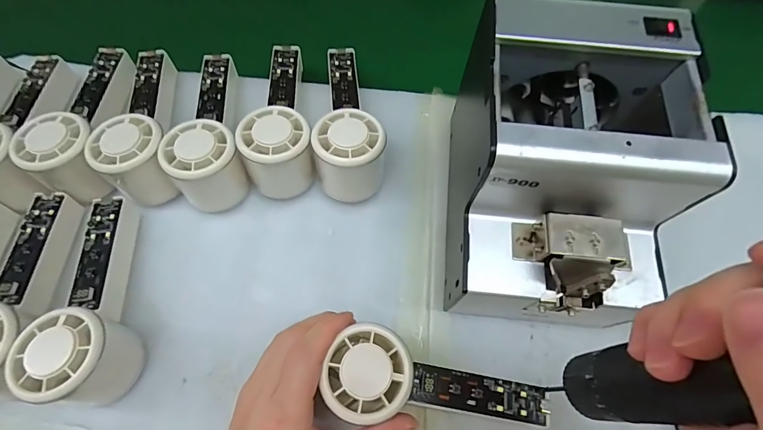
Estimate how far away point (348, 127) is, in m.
0.32
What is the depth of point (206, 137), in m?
0.32
